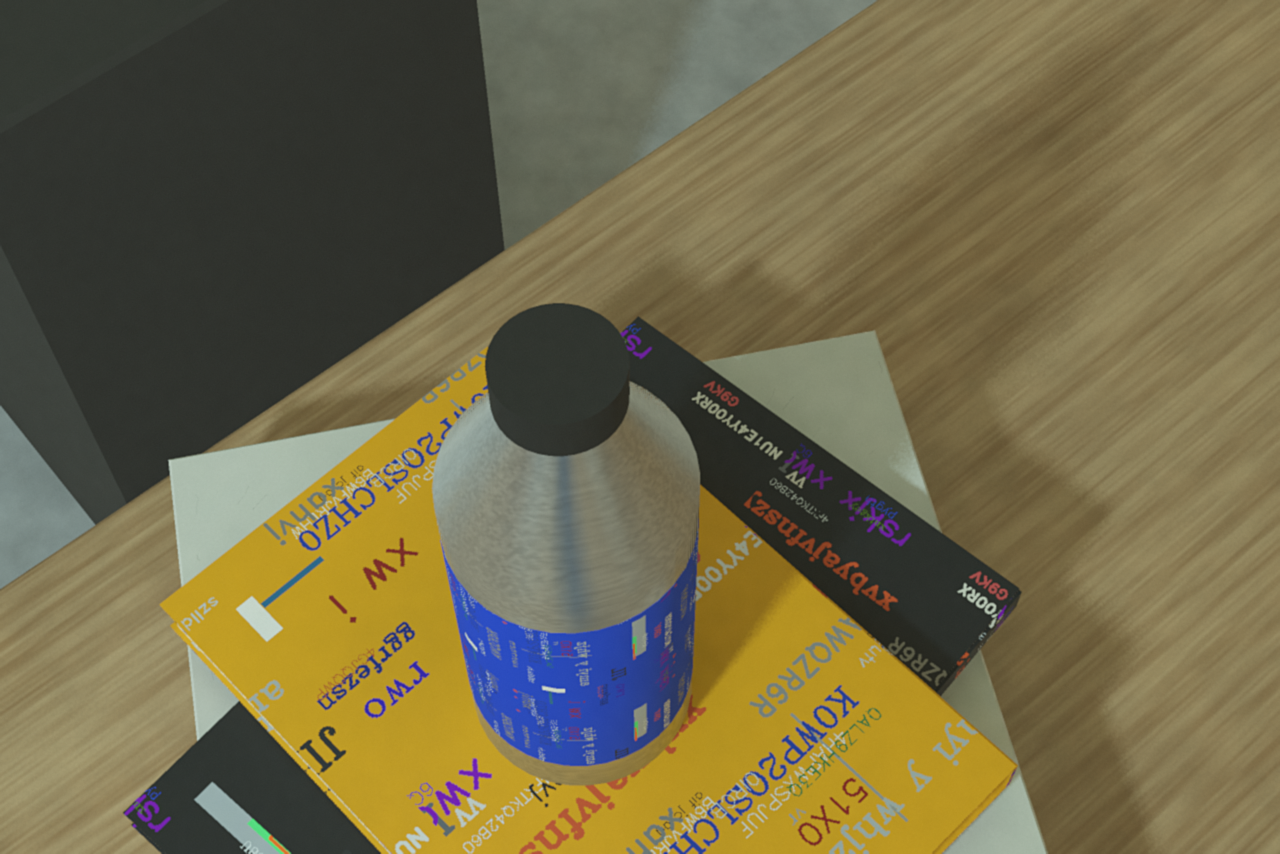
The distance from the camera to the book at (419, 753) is 53.4 cm.
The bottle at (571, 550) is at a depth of 42.3 cm.
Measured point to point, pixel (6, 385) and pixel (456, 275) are 38.6 cm apart.
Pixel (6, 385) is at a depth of 151.5 cm.
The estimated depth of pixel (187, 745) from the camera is 61.7 cm.
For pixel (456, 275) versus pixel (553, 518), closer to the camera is pixel (553, 518).
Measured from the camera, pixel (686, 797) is 52.7 cm away.
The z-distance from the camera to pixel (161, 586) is 64.6 cm.
